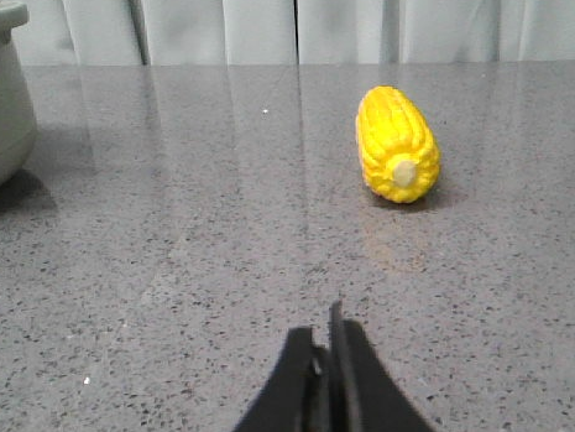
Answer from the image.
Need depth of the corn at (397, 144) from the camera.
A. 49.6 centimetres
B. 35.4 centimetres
B
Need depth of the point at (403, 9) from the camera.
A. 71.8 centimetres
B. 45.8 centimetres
A
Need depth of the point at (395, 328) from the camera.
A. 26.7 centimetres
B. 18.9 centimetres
A
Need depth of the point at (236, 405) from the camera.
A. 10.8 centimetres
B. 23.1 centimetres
B
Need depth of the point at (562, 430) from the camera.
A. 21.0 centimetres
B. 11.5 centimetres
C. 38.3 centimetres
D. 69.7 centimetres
A
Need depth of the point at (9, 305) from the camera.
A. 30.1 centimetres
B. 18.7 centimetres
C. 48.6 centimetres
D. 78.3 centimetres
A
